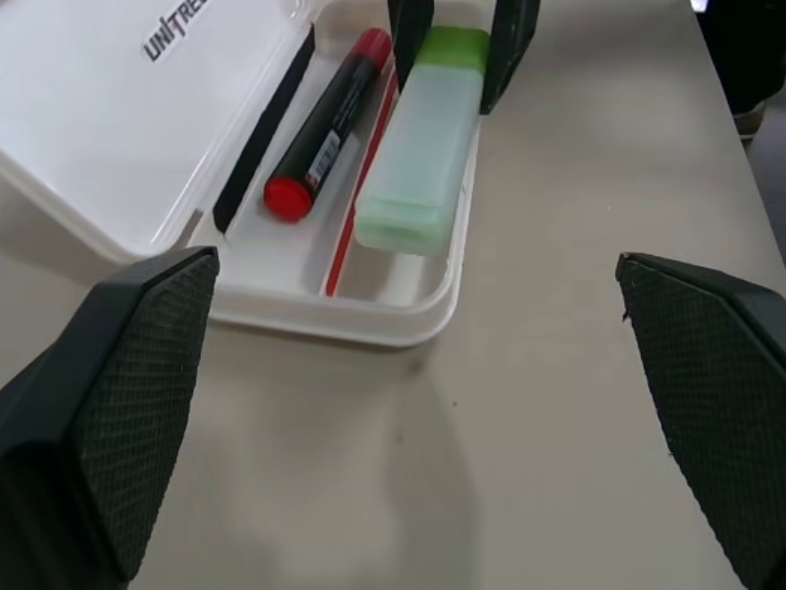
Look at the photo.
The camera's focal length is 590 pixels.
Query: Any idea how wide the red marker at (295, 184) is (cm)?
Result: 1.7 cm
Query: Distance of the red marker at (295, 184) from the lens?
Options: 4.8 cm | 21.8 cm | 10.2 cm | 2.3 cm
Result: 21.8 cm
